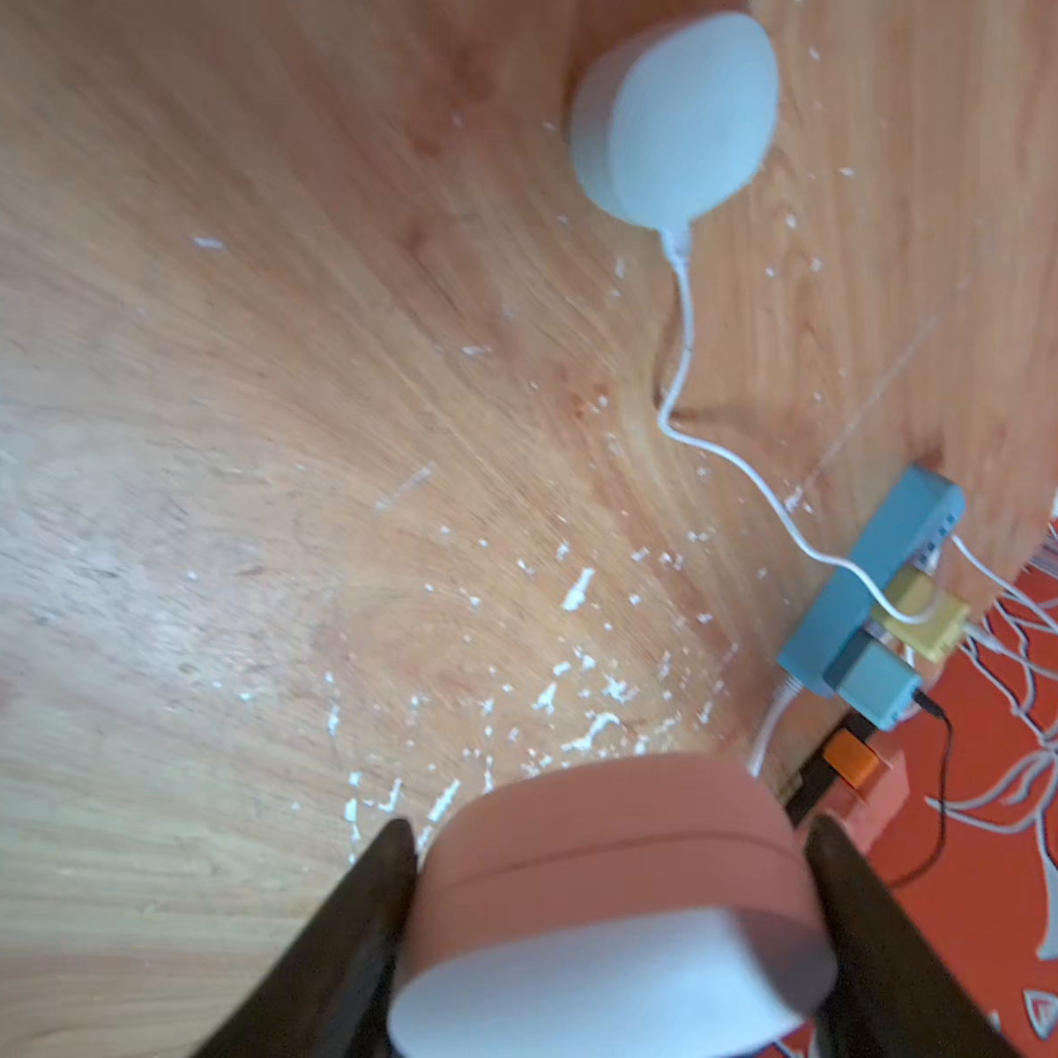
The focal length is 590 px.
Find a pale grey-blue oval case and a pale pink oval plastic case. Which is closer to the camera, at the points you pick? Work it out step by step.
Pale grey-blue oval case: at (670, 120), depth ≈ 14.8 cm
Pale pink oval plastic case: at (611, 906), depth ≈ 6.5 cm
Depths: 6.5 < 14.8
Closer to the camera: pale pink oval plastic case
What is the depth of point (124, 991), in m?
0.200
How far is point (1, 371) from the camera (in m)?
0.114
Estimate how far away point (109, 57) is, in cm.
10.4
